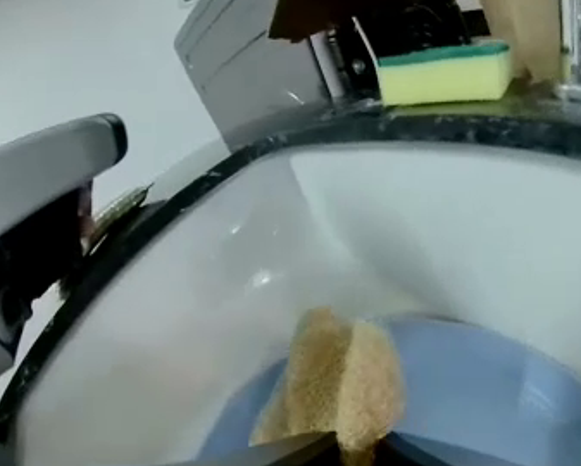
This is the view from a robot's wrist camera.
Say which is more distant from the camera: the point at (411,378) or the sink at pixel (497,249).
The point at (411,378).

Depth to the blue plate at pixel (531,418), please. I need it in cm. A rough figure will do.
8 centimeters.

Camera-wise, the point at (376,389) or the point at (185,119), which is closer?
The point at (376,389).

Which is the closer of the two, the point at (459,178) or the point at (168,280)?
The point at (459,178).

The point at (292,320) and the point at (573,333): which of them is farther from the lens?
The point at (292,320).

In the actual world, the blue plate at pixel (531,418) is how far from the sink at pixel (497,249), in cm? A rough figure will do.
11 centimeters.

